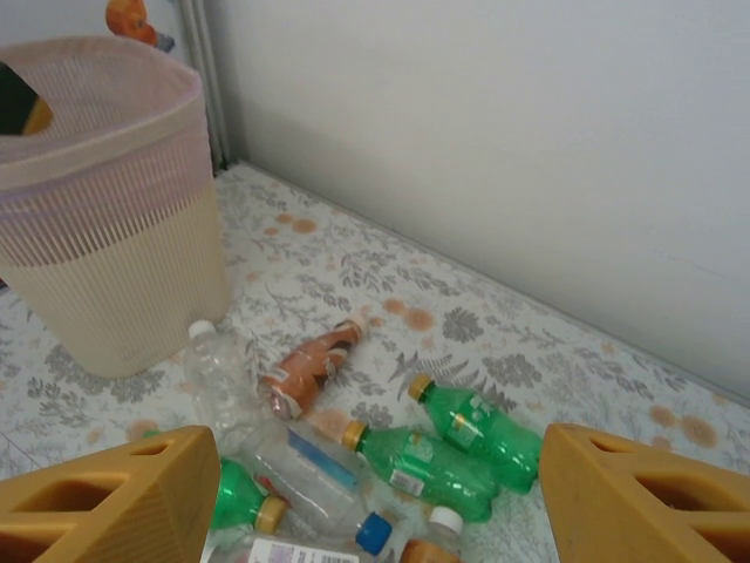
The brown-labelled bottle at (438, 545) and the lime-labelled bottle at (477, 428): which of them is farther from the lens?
lime-labelled bottle
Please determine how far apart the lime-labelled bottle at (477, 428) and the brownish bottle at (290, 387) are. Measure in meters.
0.198
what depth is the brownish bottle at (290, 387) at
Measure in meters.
0.488
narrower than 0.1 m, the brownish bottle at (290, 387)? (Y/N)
Y.
